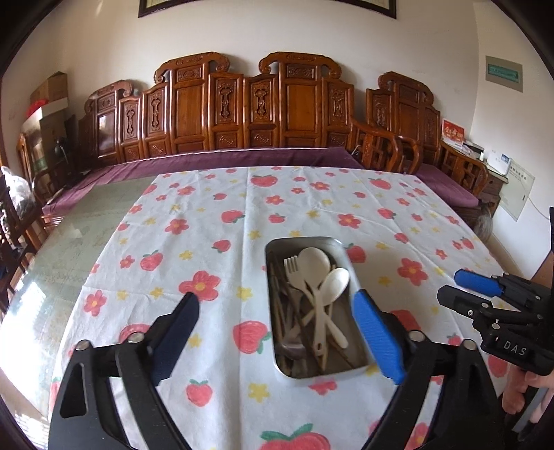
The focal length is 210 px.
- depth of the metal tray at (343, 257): 12 inches.
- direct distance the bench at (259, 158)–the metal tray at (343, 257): 35 inches.
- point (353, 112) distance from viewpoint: 46 inches.
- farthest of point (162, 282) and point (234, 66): Point (234, 66).
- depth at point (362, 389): 8 inches.
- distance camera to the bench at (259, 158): 42 inches.
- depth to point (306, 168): 28 inches.
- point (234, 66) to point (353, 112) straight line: 32 inches.
